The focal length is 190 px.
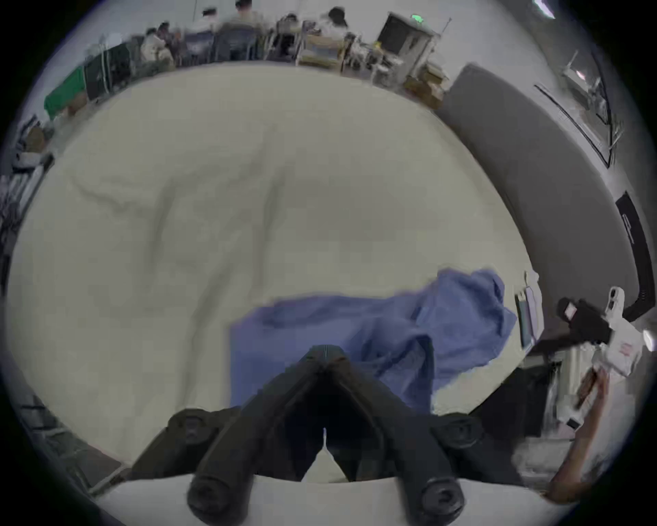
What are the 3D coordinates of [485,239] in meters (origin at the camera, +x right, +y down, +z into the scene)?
(0.387, -0.060, 0.377)

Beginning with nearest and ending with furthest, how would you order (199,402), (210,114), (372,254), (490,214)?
(199,402), (372,254), (210,114), (490,214)

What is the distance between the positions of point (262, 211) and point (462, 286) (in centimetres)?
34.0

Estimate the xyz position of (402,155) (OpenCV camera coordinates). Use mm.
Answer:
(178, -260, 402)

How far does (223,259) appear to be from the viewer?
0.202 m

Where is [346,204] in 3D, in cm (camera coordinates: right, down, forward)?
(2.6, -8.8, 28.2)

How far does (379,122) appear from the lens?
46.4 centimetres

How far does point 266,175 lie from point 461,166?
0.641m

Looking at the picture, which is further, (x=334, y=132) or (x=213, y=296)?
(x=334, y=132)

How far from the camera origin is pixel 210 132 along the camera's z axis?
0.286m

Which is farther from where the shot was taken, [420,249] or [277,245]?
[420,249]

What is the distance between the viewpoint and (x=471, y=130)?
722mm

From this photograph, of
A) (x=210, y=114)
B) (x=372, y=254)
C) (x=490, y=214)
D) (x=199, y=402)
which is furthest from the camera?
(x=490, y=214)

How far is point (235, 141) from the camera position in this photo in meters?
0.287

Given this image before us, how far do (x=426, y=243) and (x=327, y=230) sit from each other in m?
0.169

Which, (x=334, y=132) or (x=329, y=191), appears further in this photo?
(x=334, y=132)

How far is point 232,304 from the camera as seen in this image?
18.8cm

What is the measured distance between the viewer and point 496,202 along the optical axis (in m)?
0.513

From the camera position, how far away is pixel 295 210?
255 millimetres

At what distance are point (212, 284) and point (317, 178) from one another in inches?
8.54

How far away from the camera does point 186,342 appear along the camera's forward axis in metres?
0.158

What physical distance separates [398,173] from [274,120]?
291 millimetres

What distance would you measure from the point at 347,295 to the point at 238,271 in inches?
4.97
